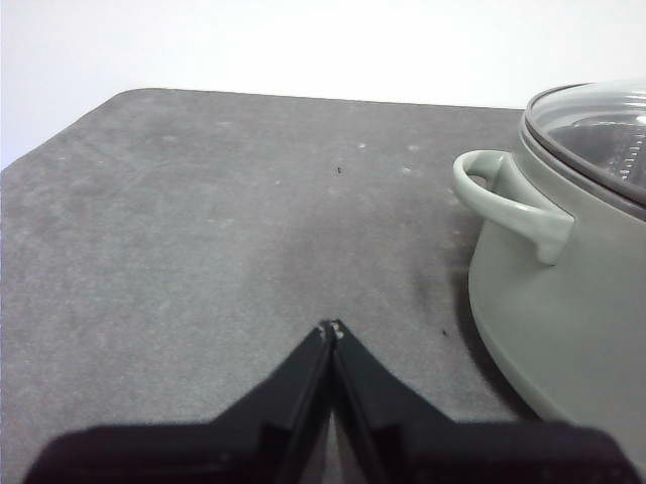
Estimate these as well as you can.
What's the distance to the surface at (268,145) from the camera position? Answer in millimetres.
561 mm.
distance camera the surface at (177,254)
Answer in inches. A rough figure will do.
14 in.
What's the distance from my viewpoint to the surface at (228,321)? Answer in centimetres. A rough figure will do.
30 cm.
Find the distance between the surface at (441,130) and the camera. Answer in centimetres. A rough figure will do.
64 cm.
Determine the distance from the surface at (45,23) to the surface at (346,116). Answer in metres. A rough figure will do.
0.48 m.
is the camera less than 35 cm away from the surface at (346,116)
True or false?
False.
